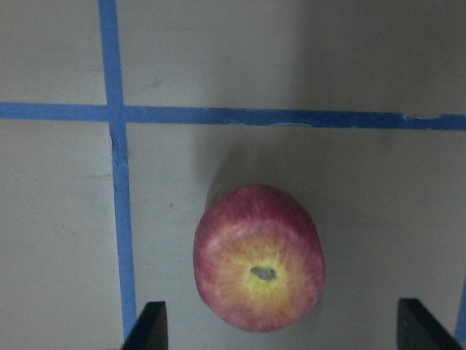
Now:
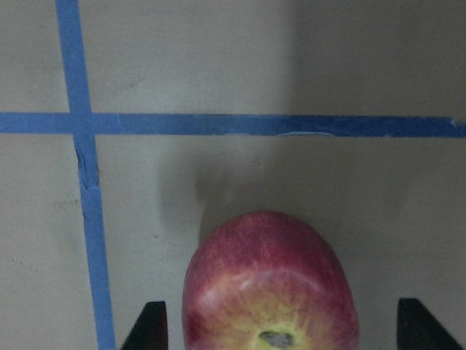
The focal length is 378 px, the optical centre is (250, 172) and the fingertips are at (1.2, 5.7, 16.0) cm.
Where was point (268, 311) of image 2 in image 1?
[257, 250]
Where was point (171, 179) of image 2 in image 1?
[185, 159]
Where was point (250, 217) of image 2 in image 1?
[246, 187]
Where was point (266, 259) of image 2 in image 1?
[257, 214]
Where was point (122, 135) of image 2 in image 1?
[147, 123]
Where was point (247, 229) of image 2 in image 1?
[243, 195]
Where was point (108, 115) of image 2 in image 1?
[137, 108]
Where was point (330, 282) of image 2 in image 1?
[303, 232]
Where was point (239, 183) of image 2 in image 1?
[238, 163]
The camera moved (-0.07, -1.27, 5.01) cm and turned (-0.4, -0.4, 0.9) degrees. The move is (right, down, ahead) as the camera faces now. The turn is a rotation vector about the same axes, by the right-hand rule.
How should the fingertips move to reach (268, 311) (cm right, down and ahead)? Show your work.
Match in image 1: (257, 250)
Lens distortion: small
Corrected for the turn = (257, 250) rotated by (0.4, 0.4, -0.9) degrees = (261, 247)
Parallax in y = 247 - 311 = -64 px
Pixels from centre = 247 - 172 = 75 px
Depth = (focal length * move down - pixels from centre * move ahead) / parallax = (378 * (-1.27) - 75 * 5.01) / (-64) = (-480.06 - 375.75) / (-64) = -855.81 / (-64) = 13.4 cm
Right of the camera = (x - centre x) * depth / focal length = (268 - 250) * 13.4 / 378 = 0.6 cm
Down from the camera = (y - centre y) * depth / focal length = (311 - 172) * 13.4 / 378 = 4.9 cm
Offset = (right, down, depth) - fingertips = (0.6, 4.9, 13.4) - (1.2, 5.7, 16.0) = (-0.6, -0.8, -2.6) cm
Between the fingers? maybe
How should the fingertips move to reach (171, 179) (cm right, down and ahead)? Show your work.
Match in image 1: (185, 159)
Lens distortion: small
Corrected for the turn = (185, 159) rotated by (0.4, 0.4, -0.9) degrees = (187, 157)
Parallax in y = 157 - 179 = -22 px
Pixels from centre = 157 - 172 = -15 px
Depth = (focal length * move down - pixels from centre * move ahead) / parallax = (378 * (-1.27) - (-15) * 5.01) / (-22) = (-480.06 - (-75.15)) / (-22) = -404.91 / (-22) = 18.4 cm
Right of the camera = (x - centre x) * depth / focal length = (171 - 250) * 18.4 / 378 = -3.8 cm
Down from the camera = (y - centre y) * depth / focal length = (179 - 172) * 18.4 / 378 = 0.3 cm
Offset = (right, down, depth) - fingertips = (-3.8, 0.3, 18.4) - (1.2, 5.7, 16.0) = (-5.0, -5.4, 2.4) cm
Between the fingers? no
